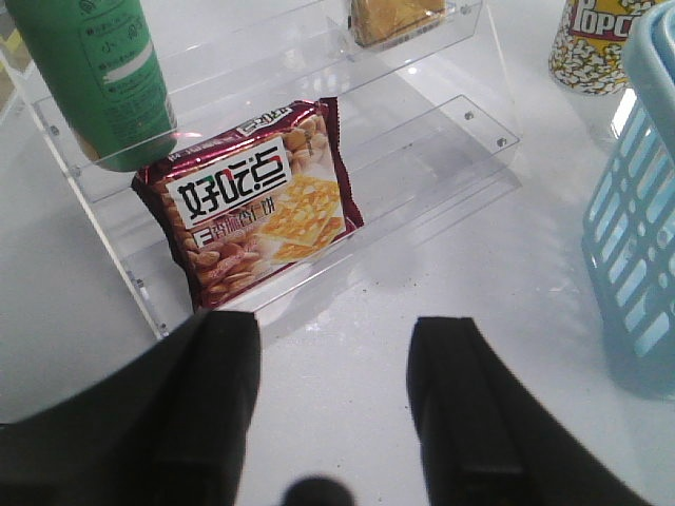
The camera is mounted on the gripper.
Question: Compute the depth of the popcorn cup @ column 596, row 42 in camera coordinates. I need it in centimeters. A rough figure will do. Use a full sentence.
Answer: The popcorn cup @ column 596, row 42 sits 51 cm from the camera.

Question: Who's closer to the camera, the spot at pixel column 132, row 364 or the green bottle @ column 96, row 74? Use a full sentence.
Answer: Of the spot at pixel column 132, row 364 and the green bottle @ column 96, row 74, the shallower in depth is the spot at pixel column 132, row 364.

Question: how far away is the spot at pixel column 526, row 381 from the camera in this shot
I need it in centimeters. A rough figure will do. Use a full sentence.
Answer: In camera coordinates, the spot at pixel column 526, row 381 has a depth of 37 cm.

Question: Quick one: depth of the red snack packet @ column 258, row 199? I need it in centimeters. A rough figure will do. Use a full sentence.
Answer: Looking through the camera, the red snack packet @ column 258, row 199 is about 35 cm away.

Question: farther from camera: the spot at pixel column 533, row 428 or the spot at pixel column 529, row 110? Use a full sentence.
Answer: Comparing the spot at pixel column 529, row 110 and the spot at pixel column 533, row 428, the more distant object is the spot at pixel column 529, row 110.

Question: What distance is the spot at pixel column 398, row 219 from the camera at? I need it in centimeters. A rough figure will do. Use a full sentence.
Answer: Measured from the camera, the spot at pixel column 398, row 219 is 46 cm away.

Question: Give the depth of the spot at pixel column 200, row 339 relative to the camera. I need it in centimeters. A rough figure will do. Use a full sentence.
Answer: The distance from the camera to the spot at pixel column 200, row 339 is 10 cm.

